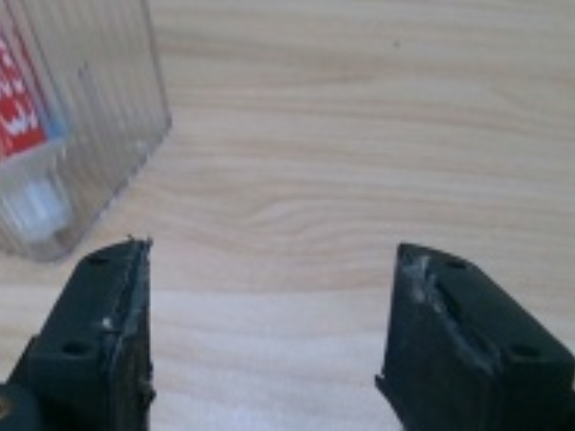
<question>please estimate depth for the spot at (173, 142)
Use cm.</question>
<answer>About 25.5 cm from the camera.</answer>
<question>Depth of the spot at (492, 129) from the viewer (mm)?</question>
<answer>I'd say 242 mm.</answer>
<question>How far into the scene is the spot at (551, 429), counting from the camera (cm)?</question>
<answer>Approximately 7.7 cm.</answer>
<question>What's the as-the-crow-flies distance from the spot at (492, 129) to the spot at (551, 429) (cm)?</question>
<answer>Roughly 17.8 cm.</answer>
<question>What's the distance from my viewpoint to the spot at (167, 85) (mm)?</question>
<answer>Estimated at 281 mm.</answer>
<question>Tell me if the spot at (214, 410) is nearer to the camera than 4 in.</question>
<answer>no</answer>
